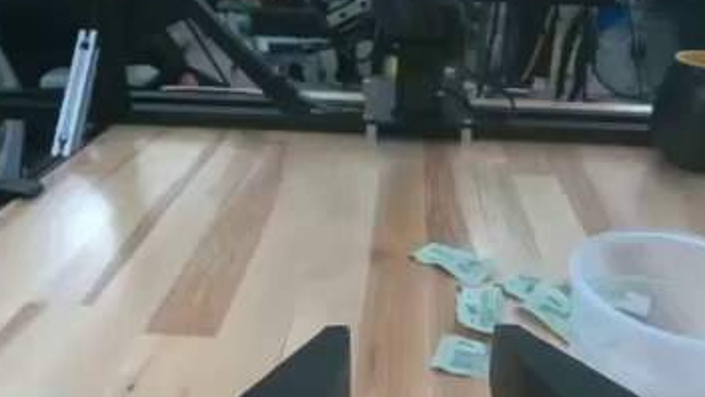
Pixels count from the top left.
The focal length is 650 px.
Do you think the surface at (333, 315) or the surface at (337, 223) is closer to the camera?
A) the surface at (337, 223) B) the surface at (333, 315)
B
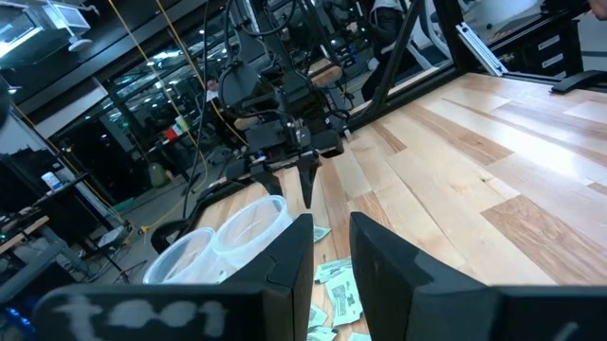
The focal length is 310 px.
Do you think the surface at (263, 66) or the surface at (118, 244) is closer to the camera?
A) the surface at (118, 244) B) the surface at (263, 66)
B
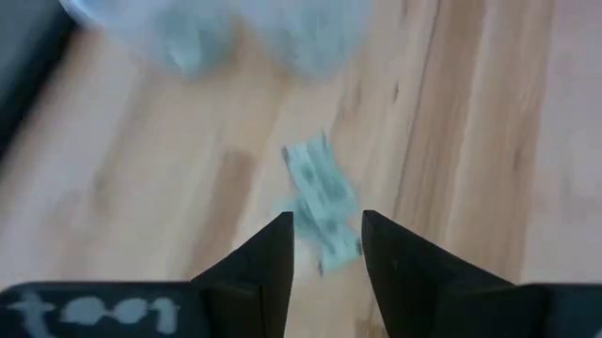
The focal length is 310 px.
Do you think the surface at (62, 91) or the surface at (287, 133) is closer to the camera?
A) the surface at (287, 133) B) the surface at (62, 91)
A
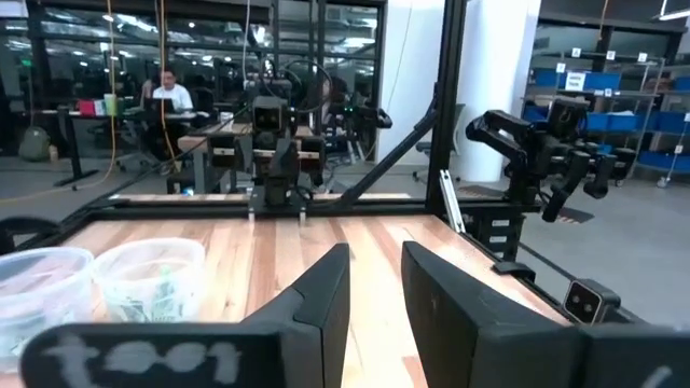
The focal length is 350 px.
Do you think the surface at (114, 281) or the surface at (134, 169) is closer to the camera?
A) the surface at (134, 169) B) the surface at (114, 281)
B
